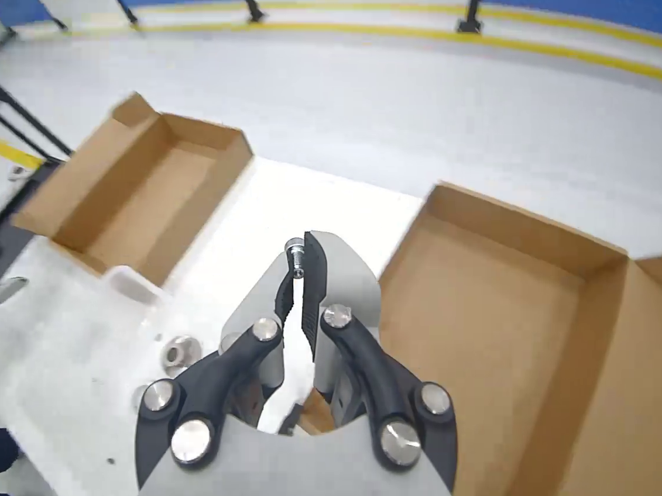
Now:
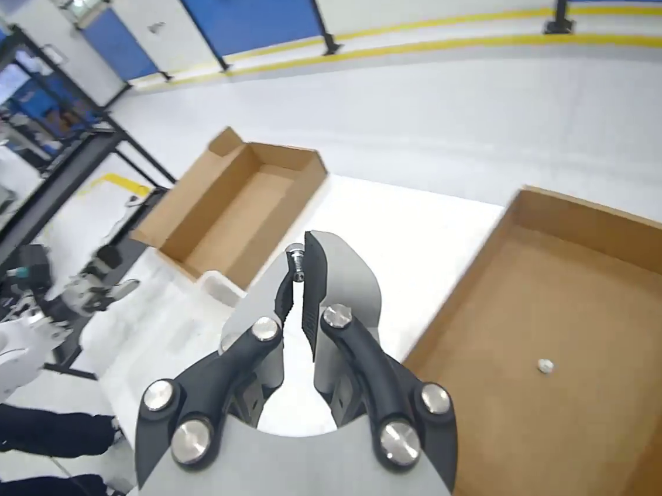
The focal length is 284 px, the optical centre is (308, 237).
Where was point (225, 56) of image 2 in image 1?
[134, 8]
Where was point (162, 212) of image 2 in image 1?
[54, 191]
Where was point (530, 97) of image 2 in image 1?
[443, 91]
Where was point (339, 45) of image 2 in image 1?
[263, 14]
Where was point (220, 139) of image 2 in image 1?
[127, 106]
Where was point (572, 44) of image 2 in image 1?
[480, 44]
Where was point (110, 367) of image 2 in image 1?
[0, 378]
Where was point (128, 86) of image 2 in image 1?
[12, 34]
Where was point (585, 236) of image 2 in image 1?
[486, 226]
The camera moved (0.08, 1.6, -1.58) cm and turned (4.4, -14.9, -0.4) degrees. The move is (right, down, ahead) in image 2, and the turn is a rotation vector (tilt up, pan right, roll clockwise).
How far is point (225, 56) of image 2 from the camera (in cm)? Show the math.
Match in image 1: (134, 8)
Lens distortion: too large to triangulate
Estimated depth ≈ 265.4 cm
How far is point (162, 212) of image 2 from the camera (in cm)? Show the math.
Match in image 1: (54, 191)
Lens distortion: too large to triangulate
Estimated depth ≈ 73.9 cm
